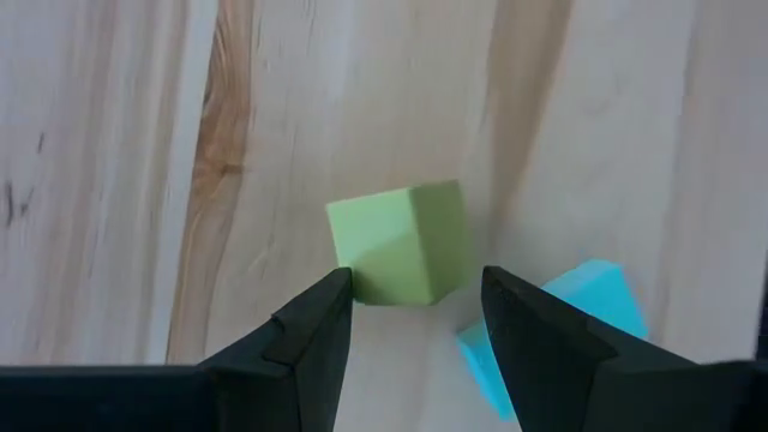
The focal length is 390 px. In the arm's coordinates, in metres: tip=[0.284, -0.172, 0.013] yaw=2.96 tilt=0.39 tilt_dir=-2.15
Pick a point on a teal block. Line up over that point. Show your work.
Teal block: at (603, 297)
Where the gripper would land: (422, 287)
Gap right in the image ≈ 0.066 m
Gap up in the image ≈ -0.007 m
Image right, in the arm's axes = (cos(yaw), sin(yaw)) = (cos(2.96), sin(2.96)) = (-0.984, 0.181)
Image up, in the arm's axes = (-sin(yaw), cos(yaw)) = (-0.181, -0.984)
Move = gap right · image right + gap up · image up = 0.066 · (-0.984, 0.181) + (-0.007) · (-0.181, -0.984) = (-0.064, 0.019) m
New position = tip + move = (0.284, -0.172) + (-0.064, 0.019) = (0.220, -0.153) m
Length of the move = √((-0.064)² + 0.019²) = 0.067 m
Lined up before the move (within 0.02 m)? 0.067 ≥ 0.02, so no
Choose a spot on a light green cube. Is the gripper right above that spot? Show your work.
Light green cube: at (402, 240)
Where the gripper would land: (422, 287)
Gap right in the image ≈ -0.008 m
Gap up in the image ≈ 0.014 m
Image right, in the arm's axes = (cos(yaw), sin(yaw)) = (cos(2.96), sin(2.96)) = (-0.984, 0.181)
Image up, in the arm's axes = (-sin(yaw), cos(yaw)) = (-0.181, -0.984)
Move = gap right · image right + gap up · image up = -0.008 · (-0.984, 0.181) + 0.014 · (-0.181, -0.984) = (0.005, -0.015) m
New position = tip + move = (0.284, -0.172) + (0.005, -0.015) = (0.289, -0.187) m
Length of the move = √(0.005² + (-0.015)²) = 0.016 m
Lined up (within 0.02 m)? 0.016 < 0.02, so yes
